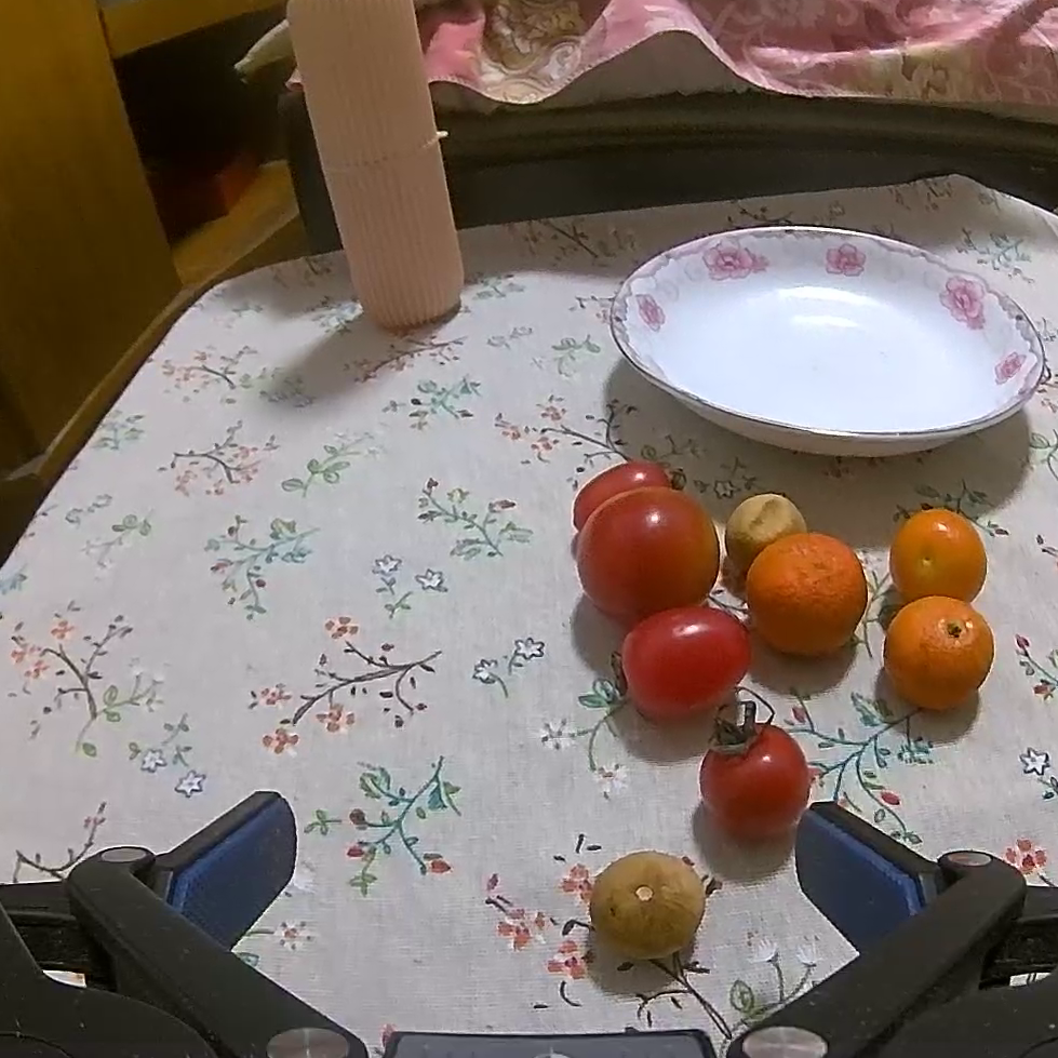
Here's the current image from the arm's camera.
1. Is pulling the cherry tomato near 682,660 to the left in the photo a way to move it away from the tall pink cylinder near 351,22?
No.
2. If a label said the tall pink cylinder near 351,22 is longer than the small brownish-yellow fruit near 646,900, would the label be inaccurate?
No.
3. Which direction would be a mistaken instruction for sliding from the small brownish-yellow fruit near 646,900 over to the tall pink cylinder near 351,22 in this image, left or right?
Right.
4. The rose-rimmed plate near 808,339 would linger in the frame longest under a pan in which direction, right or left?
Right.
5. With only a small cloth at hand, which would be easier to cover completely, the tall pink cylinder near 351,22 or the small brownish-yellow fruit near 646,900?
The small brownish-yellow fruit.
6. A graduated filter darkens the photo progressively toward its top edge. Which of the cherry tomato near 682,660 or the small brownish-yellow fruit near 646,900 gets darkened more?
The cherry tomato.
